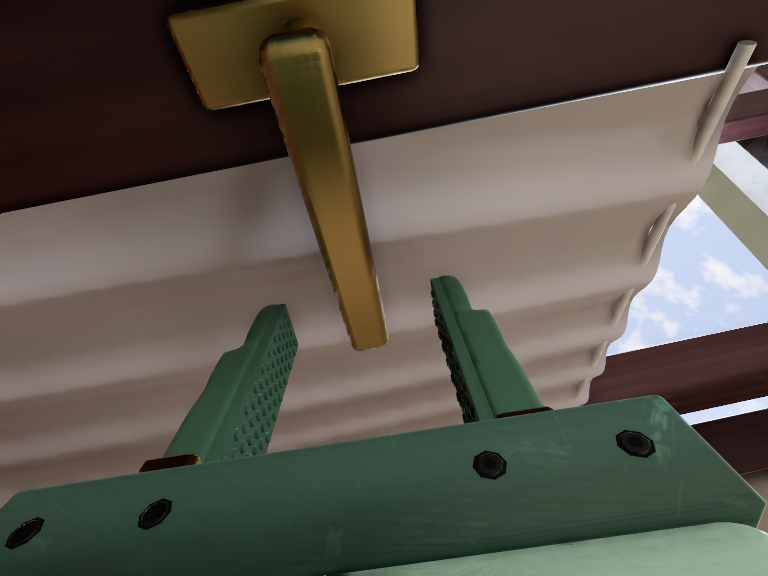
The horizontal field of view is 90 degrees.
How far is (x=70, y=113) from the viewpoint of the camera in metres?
0.137

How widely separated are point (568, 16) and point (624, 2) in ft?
0.068

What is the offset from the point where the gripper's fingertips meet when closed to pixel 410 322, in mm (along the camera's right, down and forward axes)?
(25, 11, 83)

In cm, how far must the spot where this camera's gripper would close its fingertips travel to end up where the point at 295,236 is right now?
5.3

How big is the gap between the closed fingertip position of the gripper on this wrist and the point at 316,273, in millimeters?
59

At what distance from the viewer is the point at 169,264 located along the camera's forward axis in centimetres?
17.7

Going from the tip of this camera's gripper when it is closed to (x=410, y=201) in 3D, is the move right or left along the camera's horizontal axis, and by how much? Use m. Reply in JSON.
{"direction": "right", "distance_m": 0.021}

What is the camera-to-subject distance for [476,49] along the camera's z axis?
0.471 ft

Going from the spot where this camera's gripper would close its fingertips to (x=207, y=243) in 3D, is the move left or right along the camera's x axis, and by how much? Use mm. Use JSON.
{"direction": "left", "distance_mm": 71}

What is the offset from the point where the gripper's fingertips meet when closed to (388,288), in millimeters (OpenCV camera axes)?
(11, -9, 69)

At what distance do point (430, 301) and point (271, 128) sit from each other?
127 mm

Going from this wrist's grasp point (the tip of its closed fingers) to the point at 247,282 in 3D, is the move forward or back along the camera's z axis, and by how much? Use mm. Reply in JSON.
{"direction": "forward", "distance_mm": 46}

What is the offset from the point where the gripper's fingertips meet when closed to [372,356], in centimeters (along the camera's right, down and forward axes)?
(0.1, 3.8, 11.5)

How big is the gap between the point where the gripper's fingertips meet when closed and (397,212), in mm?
54

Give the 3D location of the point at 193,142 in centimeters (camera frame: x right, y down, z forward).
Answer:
(-7.4, -5.7, 15.1)

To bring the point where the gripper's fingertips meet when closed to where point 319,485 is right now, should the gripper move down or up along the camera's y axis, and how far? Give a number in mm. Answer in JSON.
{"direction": "down", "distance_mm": 20}

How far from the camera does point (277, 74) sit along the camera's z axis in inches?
3.65

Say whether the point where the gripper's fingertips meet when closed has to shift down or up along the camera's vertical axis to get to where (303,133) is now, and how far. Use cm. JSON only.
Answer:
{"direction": "up", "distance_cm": 5.1}

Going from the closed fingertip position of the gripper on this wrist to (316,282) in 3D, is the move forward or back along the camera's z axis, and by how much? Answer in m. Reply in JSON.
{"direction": "forward", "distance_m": 0.057}

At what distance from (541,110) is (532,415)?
0.141m
